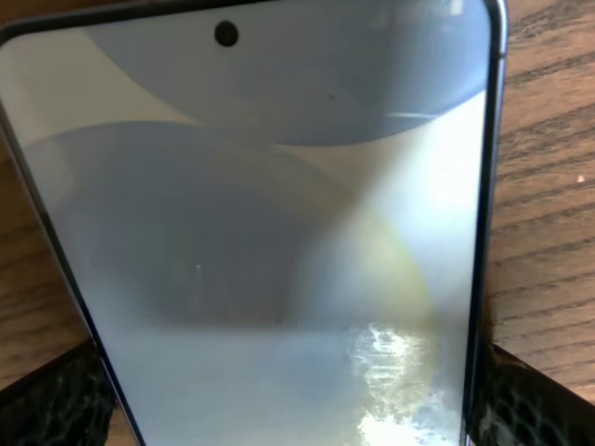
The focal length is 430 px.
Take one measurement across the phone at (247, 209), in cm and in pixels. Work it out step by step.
Physical span ≈ 7.9 cm
Opposite edges: (37, 209), (489, 209)
Apparent span = 489 − 37 = 452 px
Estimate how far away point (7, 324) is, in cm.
9.4
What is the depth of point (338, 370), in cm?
8.6
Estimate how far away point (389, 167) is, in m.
0.068
